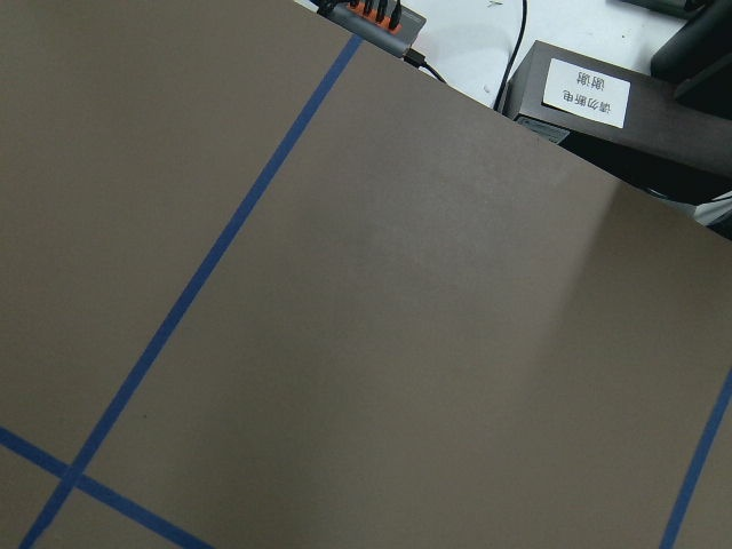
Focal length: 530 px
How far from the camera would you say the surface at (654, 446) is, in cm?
40.4

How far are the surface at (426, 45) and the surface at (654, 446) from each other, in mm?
438

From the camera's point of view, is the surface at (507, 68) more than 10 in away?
yep

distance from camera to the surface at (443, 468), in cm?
38.6

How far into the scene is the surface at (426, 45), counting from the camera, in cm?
56.4

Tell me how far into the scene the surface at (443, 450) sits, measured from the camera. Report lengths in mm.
388

